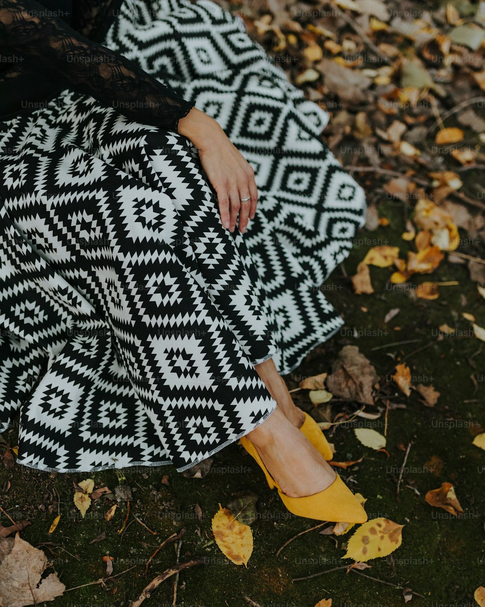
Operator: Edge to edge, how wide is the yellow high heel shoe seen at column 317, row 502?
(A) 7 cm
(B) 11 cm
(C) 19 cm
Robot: (A) 7 cm
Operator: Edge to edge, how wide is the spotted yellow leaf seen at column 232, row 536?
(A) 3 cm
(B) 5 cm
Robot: (B) 5 cm
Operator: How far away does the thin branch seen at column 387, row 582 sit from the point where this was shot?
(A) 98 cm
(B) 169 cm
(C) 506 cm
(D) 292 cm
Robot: (A) 98 cm
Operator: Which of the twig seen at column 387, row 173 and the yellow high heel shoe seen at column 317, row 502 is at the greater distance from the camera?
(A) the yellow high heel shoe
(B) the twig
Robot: (B) the twig
